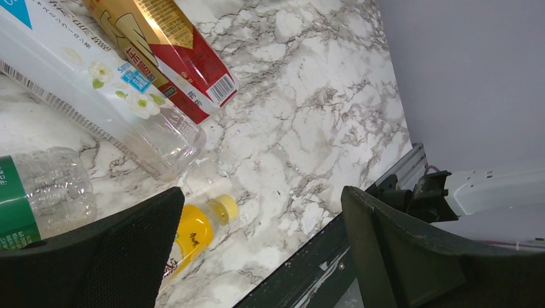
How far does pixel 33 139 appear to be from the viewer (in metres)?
0.219

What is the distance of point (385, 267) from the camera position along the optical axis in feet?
0.309

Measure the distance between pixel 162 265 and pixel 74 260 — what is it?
2.25 inches

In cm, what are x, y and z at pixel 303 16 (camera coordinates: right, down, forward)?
(5.0, -24.5, 48.0)

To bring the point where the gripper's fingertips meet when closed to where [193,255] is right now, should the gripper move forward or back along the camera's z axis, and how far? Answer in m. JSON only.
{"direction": "forward", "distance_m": 0.099}

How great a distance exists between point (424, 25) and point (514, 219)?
0.534 meters

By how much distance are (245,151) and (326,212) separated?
0.631 ft

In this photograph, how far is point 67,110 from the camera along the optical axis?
0.671 feet

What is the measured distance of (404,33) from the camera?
714 mm

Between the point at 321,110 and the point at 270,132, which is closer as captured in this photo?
the point at 270,132

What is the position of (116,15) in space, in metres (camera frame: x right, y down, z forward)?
(-0.129, -0.116, 0.225)

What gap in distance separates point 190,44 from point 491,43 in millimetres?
681

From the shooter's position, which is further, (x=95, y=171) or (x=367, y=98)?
(x=367, y=98)

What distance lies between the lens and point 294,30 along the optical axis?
0.459 m

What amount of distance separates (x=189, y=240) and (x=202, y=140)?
0.090m

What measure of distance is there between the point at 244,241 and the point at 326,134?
241 millimetres

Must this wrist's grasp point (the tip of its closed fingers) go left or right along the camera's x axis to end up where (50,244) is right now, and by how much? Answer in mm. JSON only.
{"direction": "left", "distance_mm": 53}

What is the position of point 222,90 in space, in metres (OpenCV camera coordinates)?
(-0.051, -0.065, 0.266)

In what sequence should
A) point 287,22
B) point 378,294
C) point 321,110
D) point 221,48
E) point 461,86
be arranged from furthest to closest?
point 461,86
point 321,110
point 287,22
point 221,48
point 378,294

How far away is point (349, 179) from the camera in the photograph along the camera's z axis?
53.0 centimetres

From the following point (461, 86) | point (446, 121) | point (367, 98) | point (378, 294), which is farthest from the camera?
point (446, 121)

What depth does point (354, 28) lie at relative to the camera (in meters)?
0.602

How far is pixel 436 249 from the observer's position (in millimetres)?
67

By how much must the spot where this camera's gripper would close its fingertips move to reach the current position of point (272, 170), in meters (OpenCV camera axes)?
(0.004, 0.000, 0.245)

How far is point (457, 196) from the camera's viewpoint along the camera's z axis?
451mm

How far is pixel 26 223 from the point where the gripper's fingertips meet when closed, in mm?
146

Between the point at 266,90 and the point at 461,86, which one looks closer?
the point at 266,90
